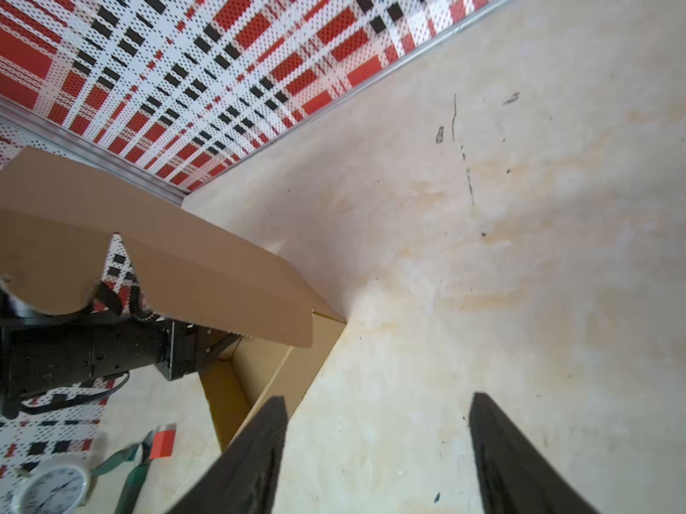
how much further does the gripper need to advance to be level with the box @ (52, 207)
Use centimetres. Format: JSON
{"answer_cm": 8.2}
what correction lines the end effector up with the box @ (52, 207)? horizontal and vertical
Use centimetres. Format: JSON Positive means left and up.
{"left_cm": 16.4, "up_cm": 3.9}
